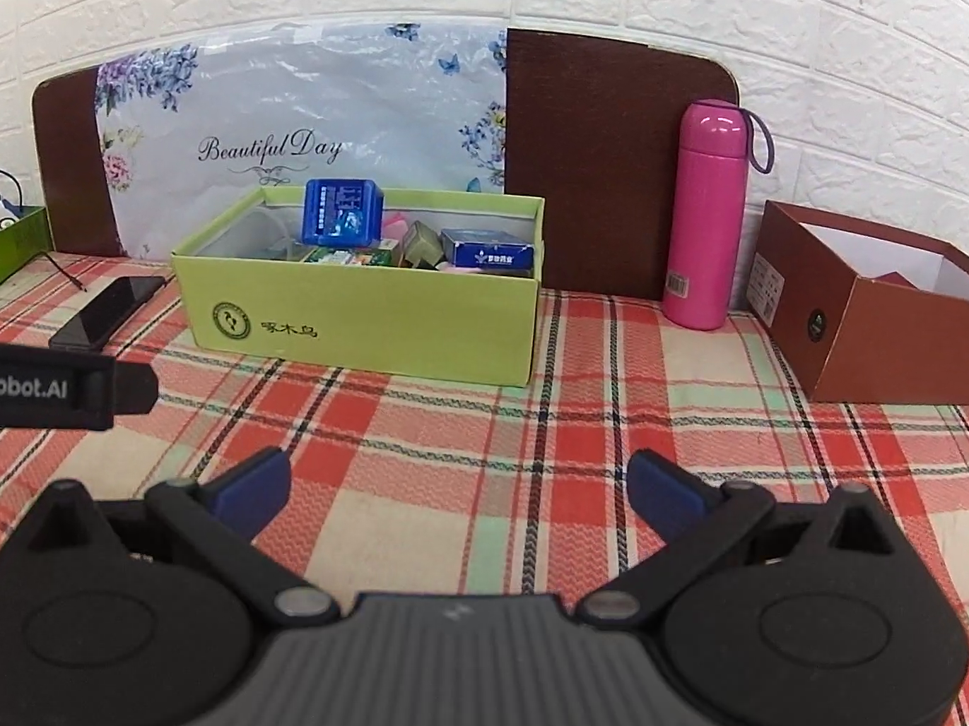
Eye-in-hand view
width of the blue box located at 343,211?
About 6.4 centimetres

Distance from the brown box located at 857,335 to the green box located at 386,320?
About 34.9 centimetres

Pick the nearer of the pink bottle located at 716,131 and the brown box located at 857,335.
The brown box

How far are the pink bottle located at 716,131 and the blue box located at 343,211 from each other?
About 30.7 centimetres

